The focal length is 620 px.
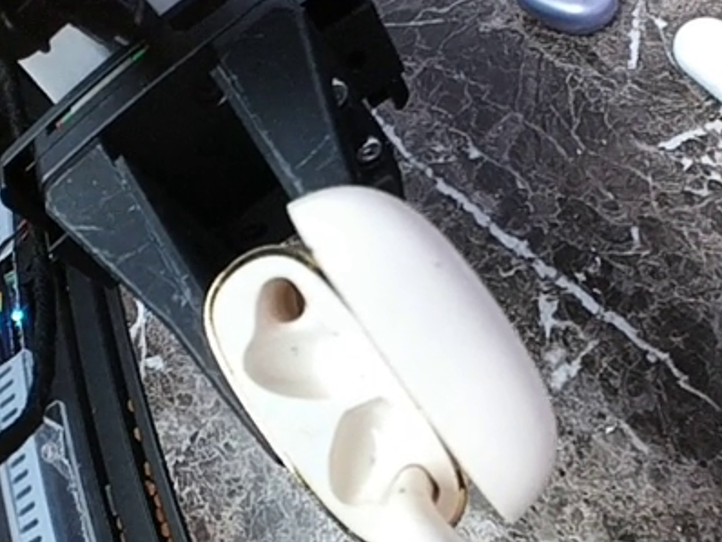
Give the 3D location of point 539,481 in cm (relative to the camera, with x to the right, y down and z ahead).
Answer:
(2.3, 2.7, 7.4)

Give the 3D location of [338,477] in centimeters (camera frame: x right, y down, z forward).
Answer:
(-0.4, 3.1, 9.0)

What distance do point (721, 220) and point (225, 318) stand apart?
0.813 ft

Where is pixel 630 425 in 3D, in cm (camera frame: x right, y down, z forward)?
(11.1, 6.3, 23.4)

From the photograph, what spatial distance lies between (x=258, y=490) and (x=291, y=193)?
0.207 m

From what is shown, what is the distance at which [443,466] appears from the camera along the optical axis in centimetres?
8.8

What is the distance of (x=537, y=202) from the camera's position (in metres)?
0.291

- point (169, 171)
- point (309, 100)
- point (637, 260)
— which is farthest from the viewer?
point (637, 260)

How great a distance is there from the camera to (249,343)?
92mm

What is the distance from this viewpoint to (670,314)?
246 millimetres

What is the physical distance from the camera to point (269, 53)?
116 mm

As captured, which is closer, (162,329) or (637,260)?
(637,260)

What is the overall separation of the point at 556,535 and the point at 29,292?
1.199ft

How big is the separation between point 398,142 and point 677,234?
155 mm

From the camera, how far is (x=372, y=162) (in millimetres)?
147

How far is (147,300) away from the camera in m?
0.112

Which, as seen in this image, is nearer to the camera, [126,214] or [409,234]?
[409,234]

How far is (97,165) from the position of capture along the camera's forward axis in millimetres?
120

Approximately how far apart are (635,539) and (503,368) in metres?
0.191

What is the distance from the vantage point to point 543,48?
0.329 metres

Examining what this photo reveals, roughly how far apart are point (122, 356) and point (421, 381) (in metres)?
0.307

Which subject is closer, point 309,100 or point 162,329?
point 309,100

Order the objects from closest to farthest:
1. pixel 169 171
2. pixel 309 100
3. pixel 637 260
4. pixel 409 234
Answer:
pixel 409 234, pixel 309 100, pixel 169 171, pixel 637 260
